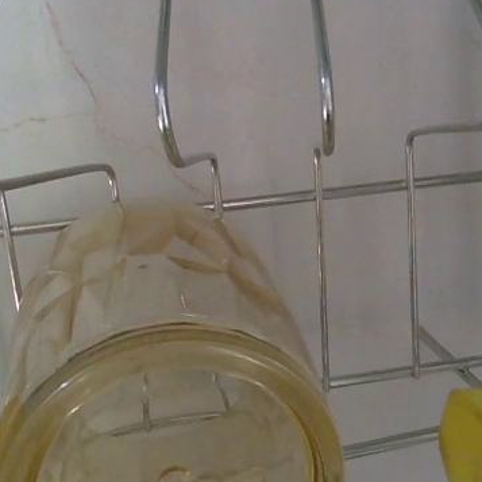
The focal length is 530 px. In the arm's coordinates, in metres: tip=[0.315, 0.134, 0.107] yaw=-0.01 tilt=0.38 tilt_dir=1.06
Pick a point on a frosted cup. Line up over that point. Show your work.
Frosted cup: pixel (166, 420)
Going straight down, the gripper lands at: (218, 411)
Error right in the image ≈ -0.010 m
Error up in the image ≈ 0.004 m
Image right, in the arm's axes = (cos(yaw), sin(yaw)) = (cos(-0.01), sin(-0.01)) = (1.000, -0.010)
Image up, in the arm's axes = (-sin(yaw), cos(yaw)) = (0.010, 1.000)
Move = error right * image right + error up * image up = -0.010 * (1.000, -0.010) + 0.004 * (0.010, 1.000) = (-0.010, 0.004) m
Goal = tip + move = (0.315, 0.134) + (-0.010, 0.004) = (0.305, 0.138) m
Length of the move = sqrt((-0.010)^2 + 0.004^2) = 0.011 m
Lined up before moving (within 0.02 m)? 0.011 < 0.02, so yes
